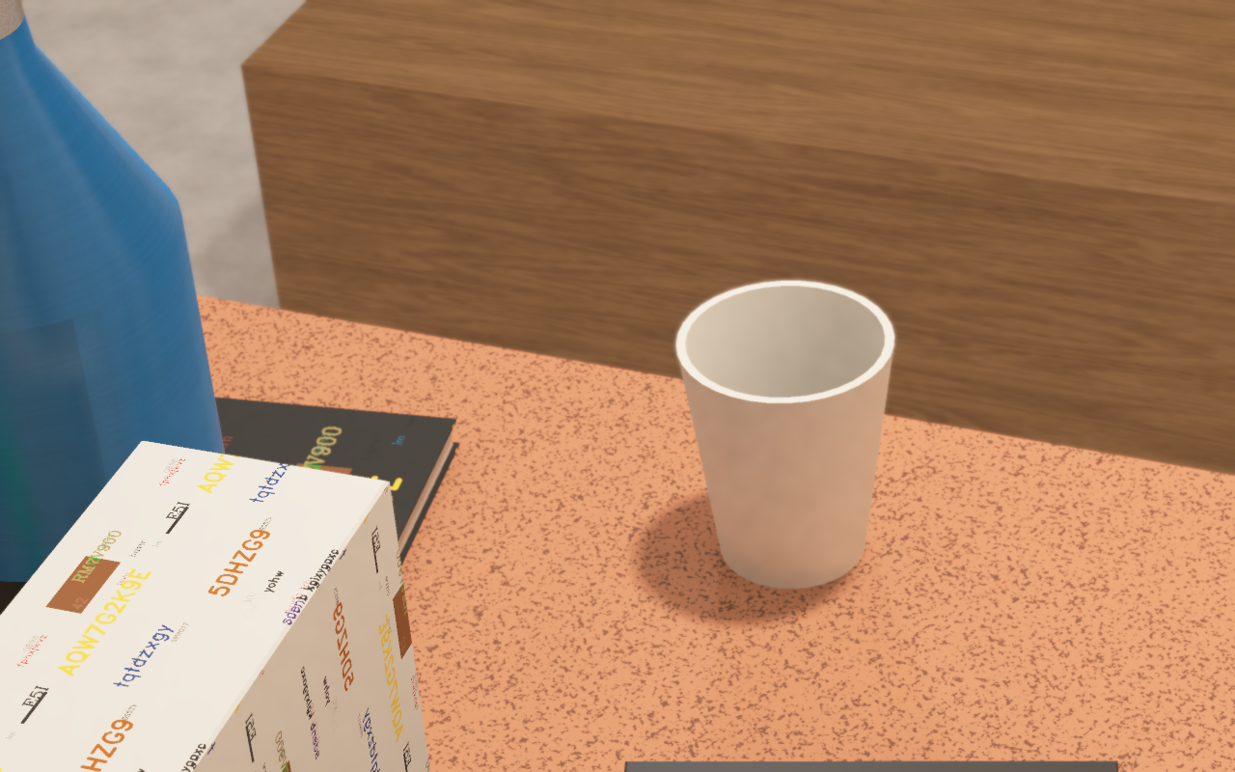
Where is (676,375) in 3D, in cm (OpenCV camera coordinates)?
(4.6, -0.8, 220.5)

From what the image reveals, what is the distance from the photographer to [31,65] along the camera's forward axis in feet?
2.269

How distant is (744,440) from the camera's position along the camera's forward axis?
35.99 inches

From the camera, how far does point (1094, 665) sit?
913 mm

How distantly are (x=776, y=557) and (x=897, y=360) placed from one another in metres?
1.182

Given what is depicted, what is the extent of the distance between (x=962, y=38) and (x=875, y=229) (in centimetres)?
19.1

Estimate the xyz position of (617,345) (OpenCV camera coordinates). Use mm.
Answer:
(0, -31, 2211)

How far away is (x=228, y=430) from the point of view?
1.033 m

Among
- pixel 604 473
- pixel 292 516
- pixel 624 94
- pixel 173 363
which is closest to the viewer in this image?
pixel 292 516

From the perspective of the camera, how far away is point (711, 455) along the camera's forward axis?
933mm

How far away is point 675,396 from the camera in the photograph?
41.46 inches

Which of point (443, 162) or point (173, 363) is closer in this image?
point (173, 363)

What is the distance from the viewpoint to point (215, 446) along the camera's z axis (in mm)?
758

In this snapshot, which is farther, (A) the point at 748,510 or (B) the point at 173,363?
(A) the point at 748,510

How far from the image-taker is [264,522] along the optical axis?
25.77 inches

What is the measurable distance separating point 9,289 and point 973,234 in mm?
1401

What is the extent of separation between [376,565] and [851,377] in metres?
0.326
